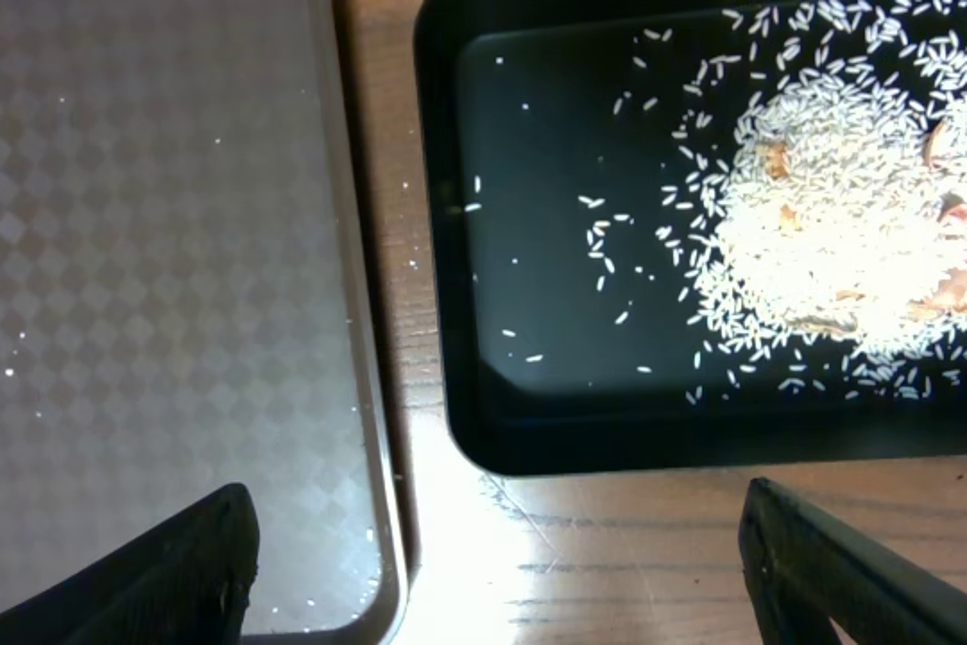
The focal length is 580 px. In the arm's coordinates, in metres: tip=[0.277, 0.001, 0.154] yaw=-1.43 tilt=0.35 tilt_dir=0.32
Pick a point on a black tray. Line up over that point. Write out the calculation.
Black tray: pixel (566, 412)
Spot straight below the gripper: (512, 366)
Gap right in the picture ≈ 0.024 m
Gap up in the picture ≈ -0.021 m
Picture right, in the arm's axes = (cos(yaw), sin(yaw)) = (cos(-1.43), sin(-1.43)) = (0.140, -0.990)
Picture up, in the arm's axes = (-sin(yaw), cos(yaw)) = (0.990, 0.140)
Move = gap right · picture right + gap up · picture up = 0.024 · (0.140, -0.990) + (-0.021) · (0.990, 0.140) = (-0.017, -0.027) m
Goal = tip + move = (0.277, 0.001) + (-0.017, -0.027) = (0.260, -0.026) m
Length of the move = √((-0.017)² + (-0.027)²) = 0.032 m
Lined up to begin with (within 0.02 m)? 0.032 ≥ 0.02, so no
